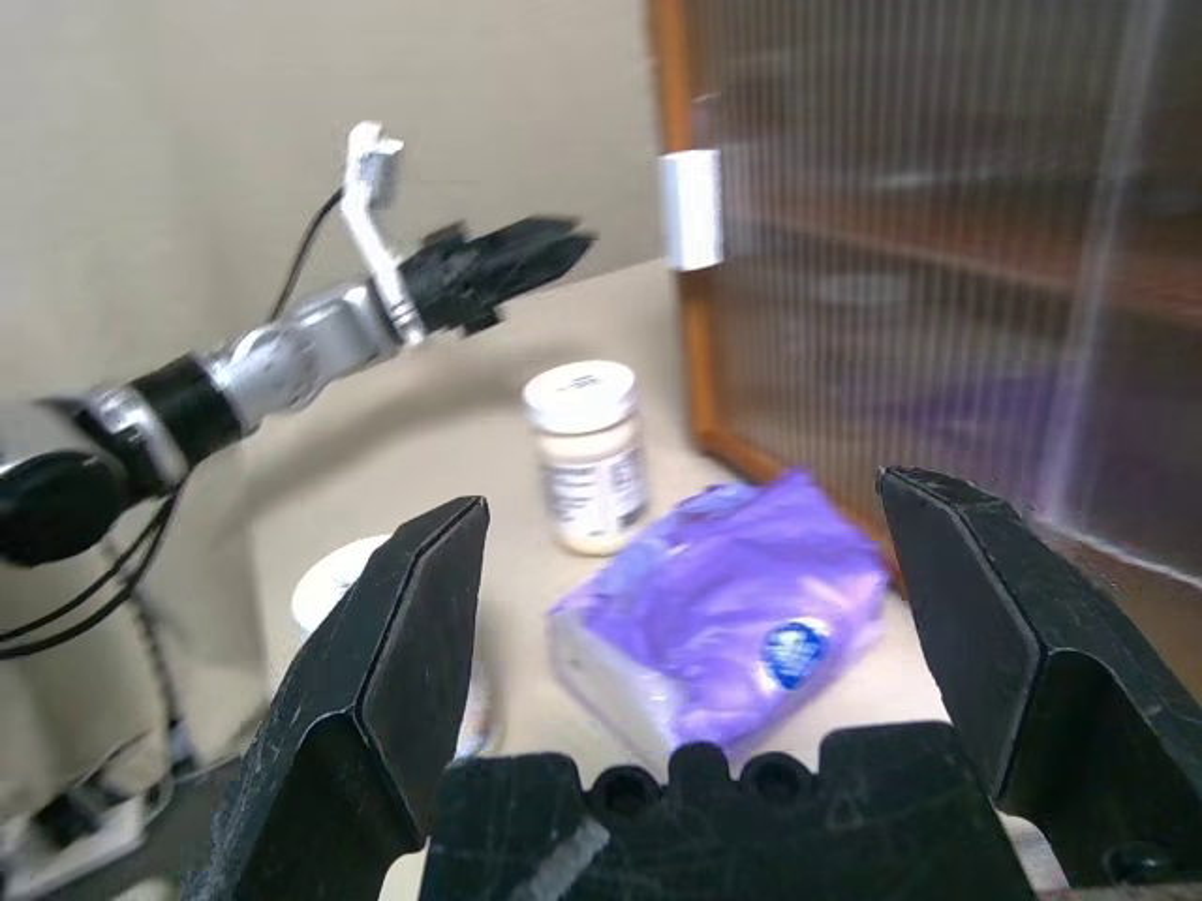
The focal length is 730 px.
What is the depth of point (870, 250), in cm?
31.3
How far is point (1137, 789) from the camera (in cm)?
6.1
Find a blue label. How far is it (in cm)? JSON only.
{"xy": [795, 646], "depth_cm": 26.9}
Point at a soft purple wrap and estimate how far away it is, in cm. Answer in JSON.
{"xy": [748, 592], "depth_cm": 27.1}
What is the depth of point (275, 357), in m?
0.421
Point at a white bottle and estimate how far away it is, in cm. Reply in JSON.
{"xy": [583, 404], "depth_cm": 36.7}
